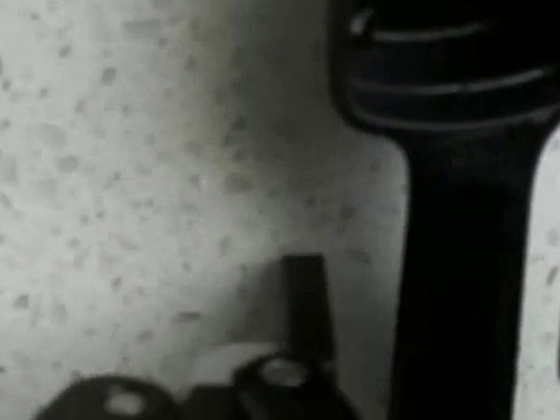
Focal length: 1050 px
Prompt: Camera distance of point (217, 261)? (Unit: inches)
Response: Roughly 6.5 inches.

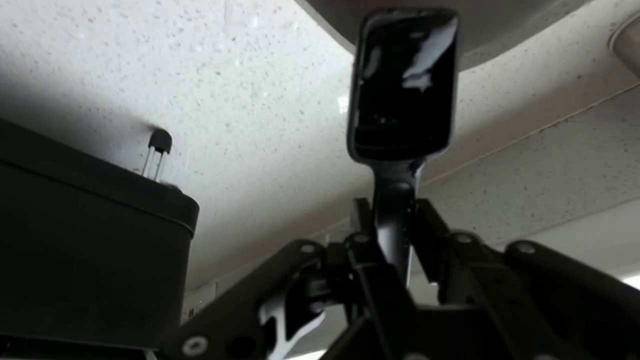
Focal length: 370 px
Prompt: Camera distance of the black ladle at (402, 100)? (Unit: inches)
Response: Roughly 5.3 inches.

